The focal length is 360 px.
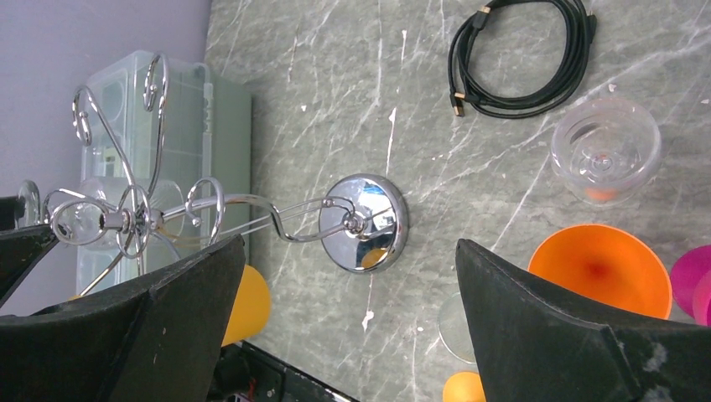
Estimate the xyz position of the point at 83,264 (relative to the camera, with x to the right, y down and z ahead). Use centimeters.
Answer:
(-44.2, 10.3, 57.1)

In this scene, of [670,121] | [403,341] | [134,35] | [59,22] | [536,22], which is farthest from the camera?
[134,35]

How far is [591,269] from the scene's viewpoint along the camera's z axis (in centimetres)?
33.0

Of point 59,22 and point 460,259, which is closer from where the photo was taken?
point 460,259

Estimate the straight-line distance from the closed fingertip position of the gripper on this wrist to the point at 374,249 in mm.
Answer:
363

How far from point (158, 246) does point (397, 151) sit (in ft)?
1.23

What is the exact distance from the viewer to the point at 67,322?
0.202 feet

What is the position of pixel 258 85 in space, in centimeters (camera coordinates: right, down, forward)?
(-19.7, -21.7, 69.3)

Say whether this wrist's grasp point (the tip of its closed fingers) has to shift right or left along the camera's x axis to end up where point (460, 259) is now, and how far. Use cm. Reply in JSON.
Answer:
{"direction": "right", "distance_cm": 4.4}

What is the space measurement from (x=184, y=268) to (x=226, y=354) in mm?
645

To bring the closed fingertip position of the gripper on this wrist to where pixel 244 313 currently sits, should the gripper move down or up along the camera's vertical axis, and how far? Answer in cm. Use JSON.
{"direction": "down", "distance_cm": 10.1}

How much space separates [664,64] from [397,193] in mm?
319

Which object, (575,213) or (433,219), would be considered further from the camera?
(433,219)

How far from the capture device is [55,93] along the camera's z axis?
0.62 metres

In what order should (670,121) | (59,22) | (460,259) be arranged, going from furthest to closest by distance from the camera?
(59,22) > (670,121) > (460,259)

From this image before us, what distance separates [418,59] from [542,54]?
0.16m

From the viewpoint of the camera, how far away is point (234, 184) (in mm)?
637

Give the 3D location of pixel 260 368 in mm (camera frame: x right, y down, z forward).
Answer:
(-179, 299, 638)

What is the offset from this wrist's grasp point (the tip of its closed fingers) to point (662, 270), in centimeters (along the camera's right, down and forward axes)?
(19.1, 2.6, 7.3)

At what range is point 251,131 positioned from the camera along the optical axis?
68.6 cm

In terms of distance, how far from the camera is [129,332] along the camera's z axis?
0.253ft

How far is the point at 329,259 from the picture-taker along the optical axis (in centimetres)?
57.4

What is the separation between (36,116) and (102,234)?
51.9 centimetres

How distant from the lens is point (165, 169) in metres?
0.54

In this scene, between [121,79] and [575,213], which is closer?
[575,213]

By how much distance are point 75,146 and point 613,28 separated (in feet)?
2.74

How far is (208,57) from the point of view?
79.2cm
